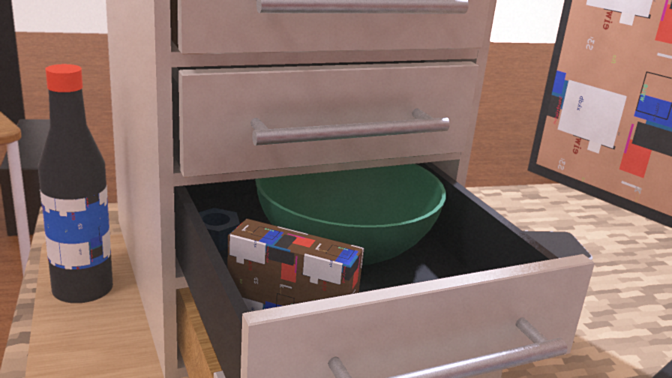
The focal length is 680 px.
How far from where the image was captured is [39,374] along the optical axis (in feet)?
1.918

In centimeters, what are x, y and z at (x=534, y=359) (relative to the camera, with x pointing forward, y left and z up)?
(42.7, -12.4, -10.7)

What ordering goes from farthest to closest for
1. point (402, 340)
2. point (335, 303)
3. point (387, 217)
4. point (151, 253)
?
point (387, 217), point (151, 253), point (402, 340), point (335, 303)

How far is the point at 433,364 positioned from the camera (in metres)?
0.446

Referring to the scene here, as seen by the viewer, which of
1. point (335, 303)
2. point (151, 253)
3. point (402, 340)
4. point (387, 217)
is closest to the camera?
point (335, 303)

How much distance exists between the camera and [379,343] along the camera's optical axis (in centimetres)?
41.7

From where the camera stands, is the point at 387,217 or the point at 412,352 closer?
the point at 412,352

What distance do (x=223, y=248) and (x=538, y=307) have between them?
0.269 meters

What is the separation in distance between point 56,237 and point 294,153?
0.893ft

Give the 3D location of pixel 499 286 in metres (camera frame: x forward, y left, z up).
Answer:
(0.440, -0.105, -0.063)

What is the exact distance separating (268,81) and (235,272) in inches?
5.54

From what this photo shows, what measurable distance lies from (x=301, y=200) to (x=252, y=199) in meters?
0.064

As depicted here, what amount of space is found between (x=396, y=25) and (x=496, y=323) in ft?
0.763

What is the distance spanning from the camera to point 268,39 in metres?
0.486

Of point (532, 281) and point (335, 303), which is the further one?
point (532, 281)

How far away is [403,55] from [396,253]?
0.161 metres

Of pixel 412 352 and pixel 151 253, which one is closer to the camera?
pixel 412 352

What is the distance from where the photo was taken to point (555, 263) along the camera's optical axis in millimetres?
461

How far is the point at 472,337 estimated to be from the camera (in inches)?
17.69

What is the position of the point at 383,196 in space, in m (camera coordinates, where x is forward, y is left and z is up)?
(0.658, -0.046, -0.008)

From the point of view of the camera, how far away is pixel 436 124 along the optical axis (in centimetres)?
53.2

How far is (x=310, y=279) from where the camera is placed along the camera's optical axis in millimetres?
467

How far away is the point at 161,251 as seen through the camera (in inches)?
21.09
